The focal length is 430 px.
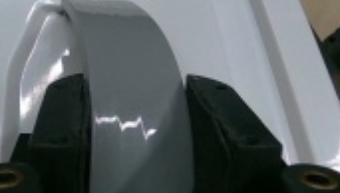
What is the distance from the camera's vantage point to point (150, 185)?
89 millimetres

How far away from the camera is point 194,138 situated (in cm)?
9.5

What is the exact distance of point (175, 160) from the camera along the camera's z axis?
9.3cm

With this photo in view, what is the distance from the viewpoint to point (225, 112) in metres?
0.089

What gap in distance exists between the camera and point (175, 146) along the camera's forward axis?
3.71 inches

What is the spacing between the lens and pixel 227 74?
15.8 centimetres

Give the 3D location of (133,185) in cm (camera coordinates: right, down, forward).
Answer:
(-0.7, 1.8, 8.7)

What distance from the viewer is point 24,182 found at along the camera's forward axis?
0.066 metres

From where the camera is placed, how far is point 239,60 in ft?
0.534

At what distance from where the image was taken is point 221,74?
0.158 meters

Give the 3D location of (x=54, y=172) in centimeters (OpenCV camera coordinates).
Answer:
(-2.0, 1.3, 7.3)

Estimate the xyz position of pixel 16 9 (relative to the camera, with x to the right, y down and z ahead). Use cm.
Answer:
(-5.8, -3.3, 15.6)
